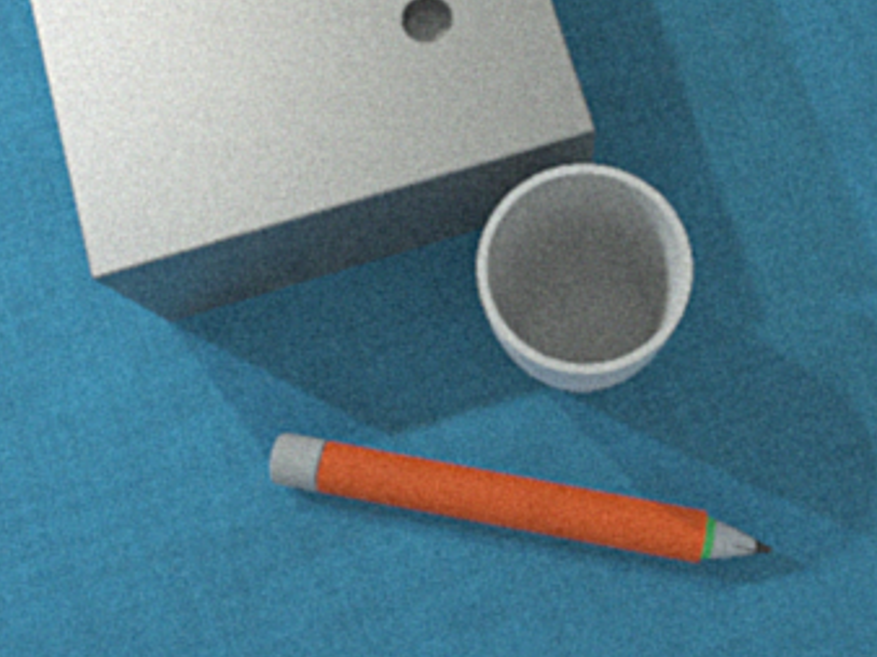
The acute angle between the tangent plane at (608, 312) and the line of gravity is 90 degrees.
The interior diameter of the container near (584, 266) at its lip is 4 cm.
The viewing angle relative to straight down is 12 degrees.
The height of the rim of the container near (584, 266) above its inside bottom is 5 cm.
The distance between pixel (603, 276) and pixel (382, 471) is 8 cm.
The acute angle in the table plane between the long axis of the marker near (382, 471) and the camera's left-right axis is 12 degrees.
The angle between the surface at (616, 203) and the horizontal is 88 degrees.
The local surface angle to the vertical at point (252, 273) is 0 degrees.
